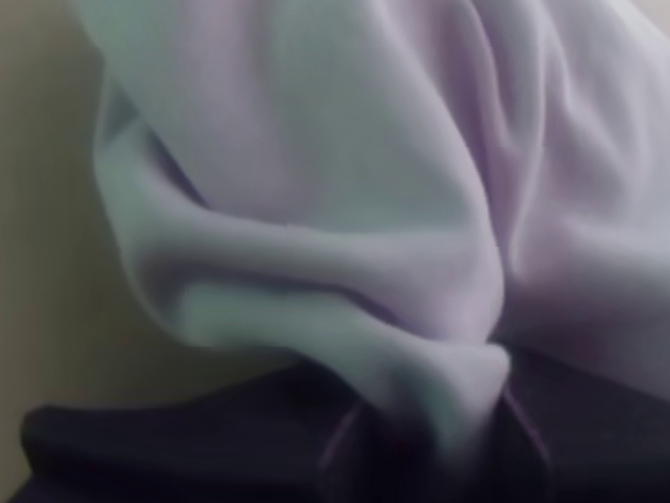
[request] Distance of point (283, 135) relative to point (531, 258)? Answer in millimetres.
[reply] That's roughly 43 mm.
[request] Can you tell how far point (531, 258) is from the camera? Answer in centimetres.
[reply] About 8.1 cm.
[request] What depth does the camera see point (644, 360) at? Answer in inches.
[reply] The camera is 3.1 in from point (644, 360).
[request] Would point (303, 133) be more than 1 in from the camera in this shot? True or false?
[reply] true
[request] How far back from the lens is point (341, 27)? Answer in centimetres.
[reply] Around 7.6 cm.
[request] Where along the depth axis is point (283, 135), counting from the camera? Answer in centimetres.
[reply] About 8.0 cm from the camera.
